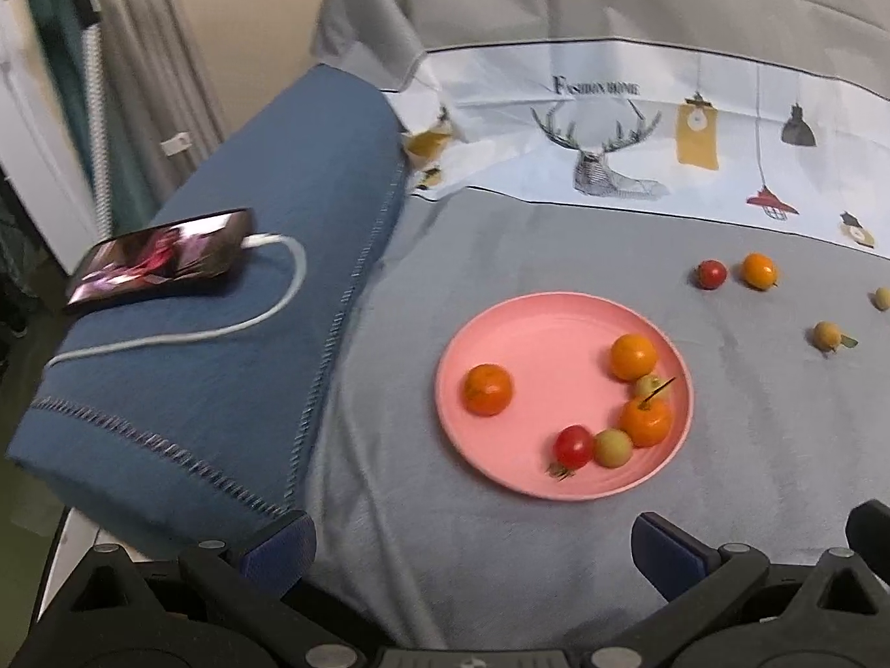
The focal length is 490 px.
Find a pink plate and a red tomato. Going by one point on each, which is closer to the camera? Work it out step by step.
Pink plate: pixel (553, 340), depth ≈ 41.4 cm
Red tomato: pixel (574, 446), depth ≈ 33.1 cm
Depths: 33.1 < 41.4
Answer: red tomato
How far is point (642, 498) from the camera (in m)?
0.332
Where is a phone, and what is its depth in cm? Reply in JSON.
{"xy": [190, 255], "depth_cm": 27.6}
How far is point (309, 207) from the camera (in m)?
0.374
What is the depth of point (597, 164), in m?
0.585
